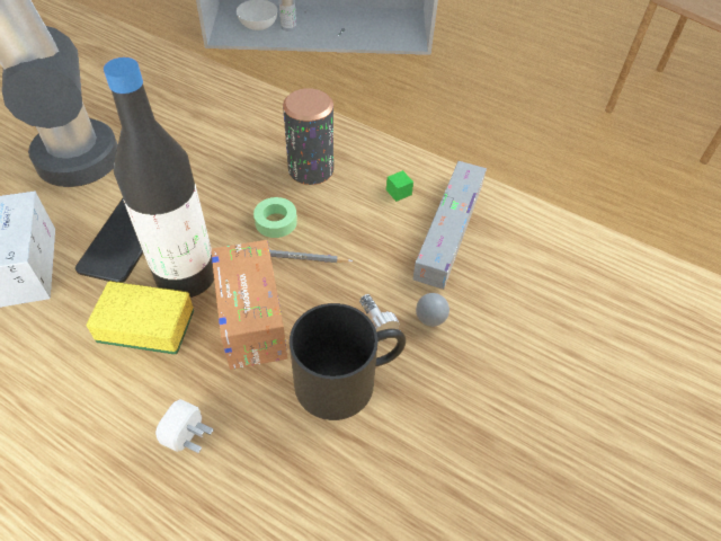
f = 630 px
Along the camera's viewing axis, the pencil @ (308, 256) is 0.807 m out.
The straight-line distance between the block @ (399, 186) and the mug @ (337, 353) is 0.265 m.
The camera sees the box @ (248, 304) at a depth of 0.684 m.
The z-distance from the camera to the block @ (399, 186) is 0.864 m.
